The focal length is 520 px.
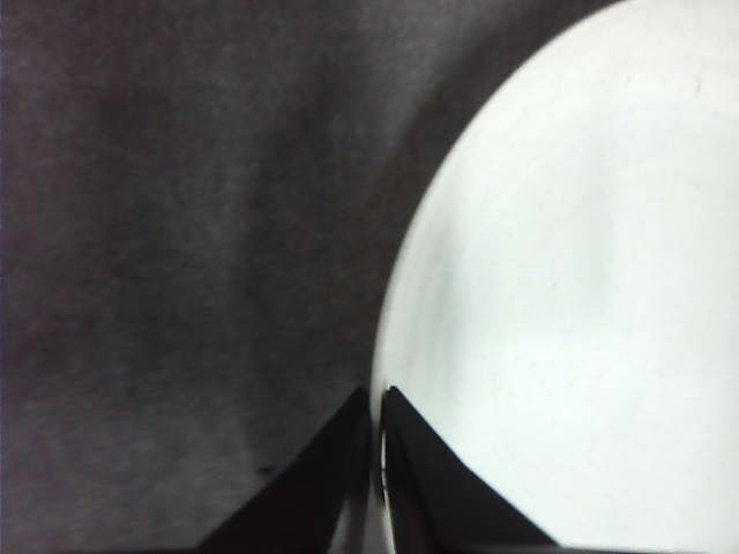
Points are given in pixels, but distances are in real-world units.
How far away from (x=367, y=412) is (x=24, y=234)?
8.9cm

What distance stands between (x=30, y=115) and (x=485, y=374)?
12.7 cm

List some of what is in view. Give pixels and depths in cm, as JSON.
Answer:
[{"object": "white plate", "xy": [579, 290], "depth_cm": 14.9}]

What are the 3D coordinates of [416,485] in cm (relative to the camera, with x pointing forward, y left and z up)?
(8.0, -0.6, -3.2)

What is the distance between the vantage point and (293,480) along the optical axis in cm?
8.2

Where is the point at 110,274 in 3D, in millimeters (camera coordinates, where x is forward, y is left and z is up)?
(126, 64, 1)

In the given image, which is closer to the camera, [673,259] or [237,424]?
[237,424]

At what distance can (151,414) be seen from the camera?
130 mm

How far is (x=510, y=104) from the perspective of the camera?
0.131 metres

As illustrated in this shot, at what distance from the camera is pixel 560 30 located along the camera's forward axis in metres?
0.150

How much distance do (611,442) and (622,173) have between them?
0.077m

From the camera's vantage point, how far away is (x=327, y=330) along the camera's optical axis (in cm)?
13.9

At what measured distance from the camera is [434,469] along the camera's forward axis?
0.084 m

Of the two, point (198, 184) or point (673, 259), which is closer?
point (198, 184)

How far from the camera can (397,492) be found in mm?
95

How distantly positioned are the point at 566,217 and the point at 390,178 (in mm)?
50

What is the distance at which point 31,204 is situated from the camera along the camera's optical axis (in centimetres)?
12.1
